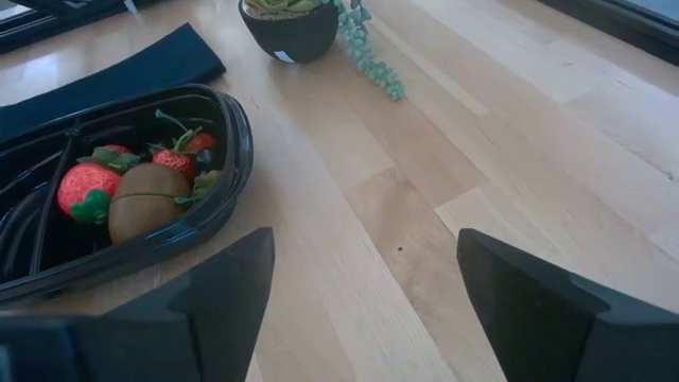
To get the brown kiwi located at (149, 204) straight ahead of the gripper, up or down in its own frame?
Down.
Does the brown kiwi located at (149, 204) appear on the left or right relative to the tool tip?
left
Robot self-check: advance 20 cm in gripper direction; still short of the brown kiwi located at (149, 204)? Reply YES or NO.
NO.
